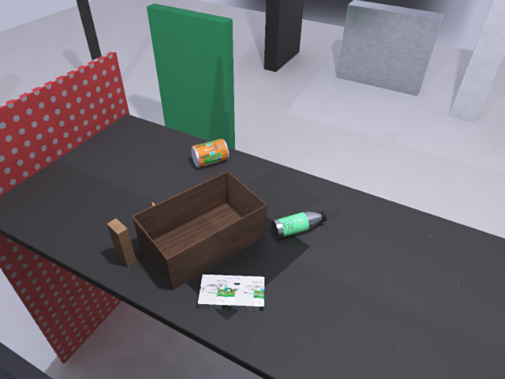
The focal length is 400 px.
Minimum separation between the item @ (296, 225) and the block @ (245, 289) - 13.6 cm
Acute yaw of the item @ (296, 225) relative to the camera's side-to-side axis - 21°
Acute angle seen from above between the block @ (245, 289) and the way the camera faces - 88°
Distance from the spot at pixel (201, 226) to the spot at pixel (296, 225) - 26.8 cm
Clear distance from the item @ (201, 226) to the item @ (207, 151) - 17.1 cm
